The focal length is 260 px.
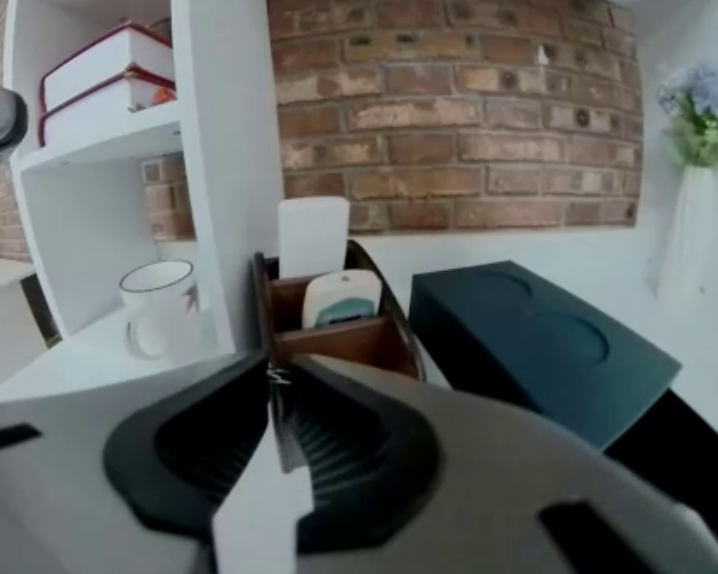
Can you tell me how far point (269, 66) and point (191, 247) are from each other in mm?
341

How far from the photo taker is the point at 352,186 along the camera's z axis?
1.448 feet

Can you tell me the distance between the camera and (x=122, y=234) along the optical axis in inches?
11.98

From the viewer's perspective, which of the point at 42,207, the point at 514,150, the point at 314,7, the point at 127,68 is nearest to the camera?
the point at 127,68

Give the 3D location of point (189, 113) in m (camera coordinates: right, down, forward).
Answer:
(-0.105, -0.111, 0.120)

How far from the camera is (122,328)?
270mm

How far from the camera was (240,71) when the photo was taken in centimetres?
17.3

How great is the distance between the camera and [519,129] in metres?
0.403

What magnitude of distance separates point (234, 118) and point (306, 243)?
0.128 m

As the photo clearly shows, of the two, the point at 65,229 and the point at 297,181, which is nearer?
the point at 65,229

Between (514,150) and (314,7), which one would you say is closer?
(314,7)

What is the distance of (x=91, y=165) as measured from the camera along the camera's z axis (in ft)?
0.701

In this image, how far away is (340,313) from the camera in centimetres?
19.3

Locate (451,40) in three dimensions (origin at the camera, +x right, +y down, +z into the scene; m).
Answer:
(0.187, -0.389, 0.327)

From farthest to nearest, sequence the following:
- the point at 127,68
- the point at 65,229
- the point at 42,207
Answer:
the point at 65,229 → the point at 42,207 → the point at 127,68

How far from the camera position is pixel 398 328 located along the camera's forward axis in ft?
0.638

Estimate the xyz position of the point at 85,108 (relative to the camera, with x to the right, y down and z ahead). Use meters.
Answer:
(-0.266, -0.171, 0.127)

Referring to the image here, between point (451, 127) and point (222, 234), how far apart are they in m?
0.416

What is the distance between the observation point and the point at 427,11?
29.9 cm

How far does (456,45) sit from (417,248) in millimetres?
351

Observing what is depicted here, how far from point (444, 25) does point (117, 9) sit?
1.753 feet

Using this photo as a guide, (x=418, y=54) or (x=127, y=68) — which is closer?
(x=127, y=68)

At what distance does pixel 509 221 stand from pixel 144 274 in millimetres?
588
